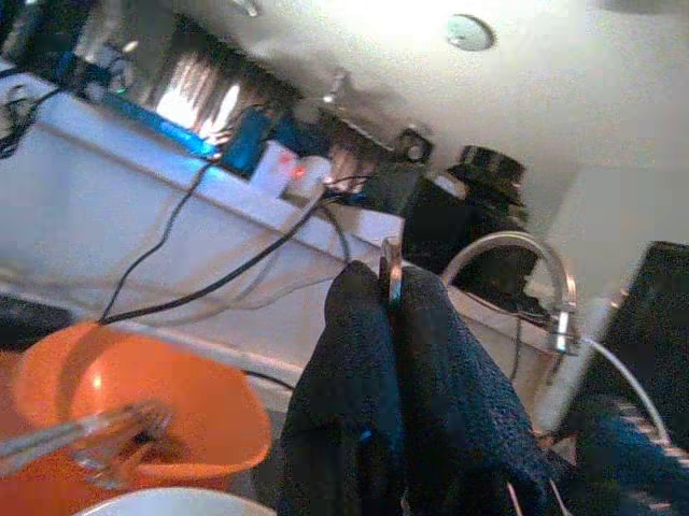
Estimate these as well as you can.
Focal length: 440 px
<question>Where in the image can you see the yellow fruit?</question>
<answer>There isn't a yellow fruit in this view.</answer>
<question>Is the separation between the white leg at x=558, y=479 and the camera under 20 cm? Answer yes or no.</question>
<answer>I don't see a white leg.</answer>
